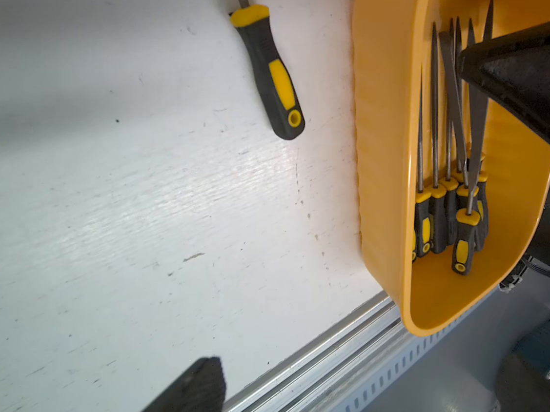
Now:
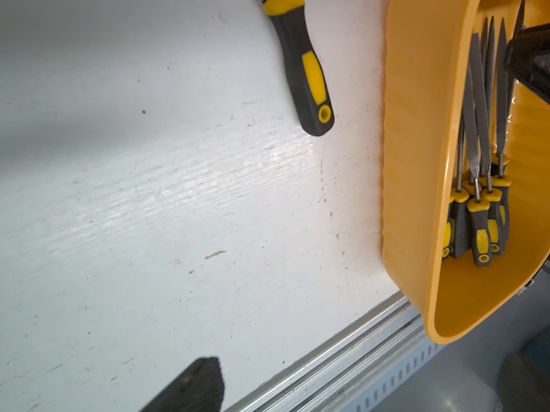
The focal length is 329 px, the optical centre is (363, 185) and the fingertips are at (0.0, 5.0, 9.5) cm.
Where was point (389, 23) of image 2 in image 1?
[354, 30]
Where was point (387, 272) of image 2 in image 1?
[368, 270]
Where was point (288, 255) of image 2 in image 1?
[267, 256]
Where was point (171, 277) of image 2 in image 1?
[150, 280]
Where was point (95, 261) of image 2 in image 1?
[74, 265]
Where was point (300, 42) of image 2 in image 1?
[266, 51]
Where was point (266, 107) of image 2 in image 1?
[238, 113]
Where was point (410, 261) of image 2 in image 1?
[386, 257]
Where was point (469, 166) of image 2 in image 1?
[444, 161]
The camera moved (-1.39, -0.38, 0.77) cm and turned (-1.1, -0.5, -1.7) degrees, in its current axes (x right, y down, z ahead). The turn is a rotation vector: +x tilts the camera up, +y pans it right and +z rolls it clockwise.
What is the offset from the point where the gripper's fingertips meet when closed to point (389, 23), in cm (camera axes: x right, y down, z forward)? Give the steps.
In image 1: (354, 30)
Lens distortion: small
Corrected for the turn = (354, 30) rotated by (1.1, 0.5, 1.7) degrees = (362, 22)
Parallax in x = 362 - 389 = -27 px
Pixels from centre = 362 - 363 = -1 px
Depth = (focal length * move right - pixels from centre * move ahead) / parallax = (329 * (-1.39) - (-1) * 0.77) / (-27) = (-457.31 - (-0.77)) / (-27) = -456.54 / (-27) = 16.9 cm
Right of the camera ~ 1.3 cm
Down from the camera ~ -7.8 cm
Offset = (right, down, depth) - fingertips = (1.3, -7.8, 16.9) - (0.0, 5.0, 9.5) = (1.3, -12.8, 7.4) cm
Between the fingers? no
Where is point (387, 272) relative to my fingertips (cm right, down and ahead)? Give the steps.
In image 1: (368, 270)
Lens distortion: small
Corrected for the turn = (368, 270) rotated by (1.1, 0.5, 1.7) degrees = (368, 263)
Parallax in x = 368 - 387 = -19 px
Pixels from centre = 368 - 363 = 5 px
Depth = (focal length * move right - pixels from centre * move ahead) / parallax = (329 * (-1.39) - 5 * 0.77) / (-19) = (-457.31 - 3.85) / (-19) = -461.16 / (-19) = 24.3 cm
Right of the camera ~ 1.8 cm
Down from the camera ~ 6.0 cm
Offset = (right, down, depth) - fingertips = (1.8, 6.0, 24.3) - (0.0, 5.0, 9.5) = (1.8, 1.0, 14.8) cm
Between the fingers? no
